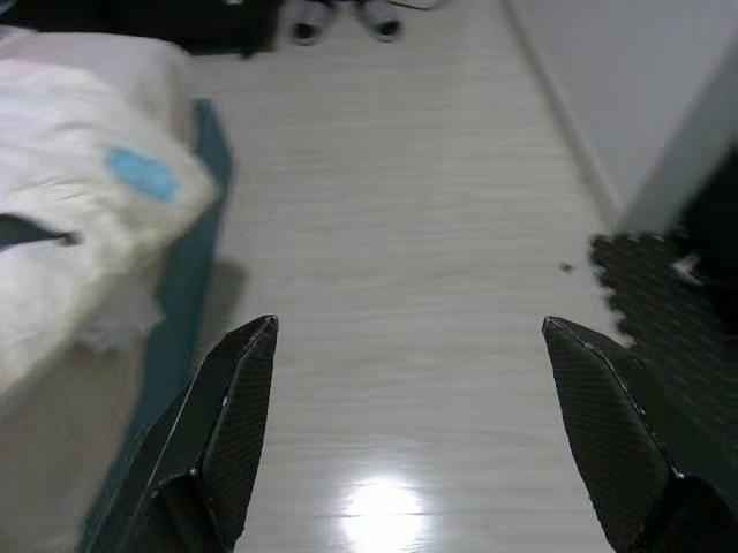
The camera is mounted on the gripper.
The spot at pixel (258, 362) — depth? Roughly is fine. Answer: Maybe 4 inches.
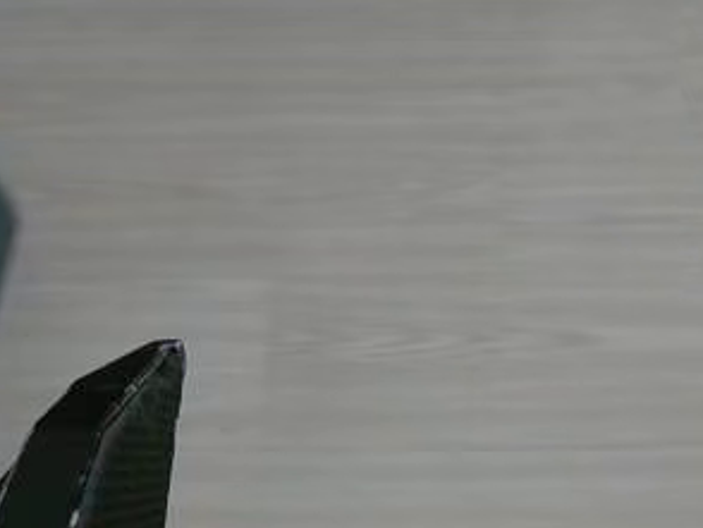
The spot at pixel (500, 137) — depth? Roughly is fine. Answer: Maybe 41 inches.
